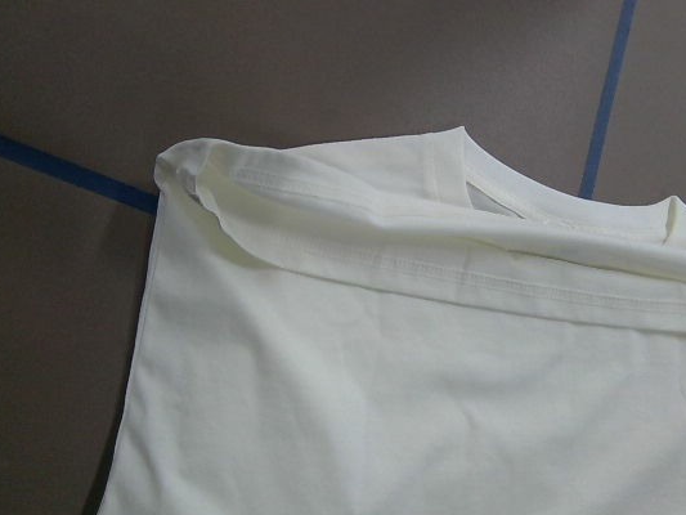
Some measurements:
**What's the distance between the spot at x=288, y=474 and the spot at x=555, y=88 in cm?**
29.1 centimetres

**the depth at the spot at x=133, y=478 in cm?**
28.9 centimetres

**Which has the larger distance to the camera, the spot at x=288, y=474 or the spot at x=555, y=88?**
The spot at x=555, y=88

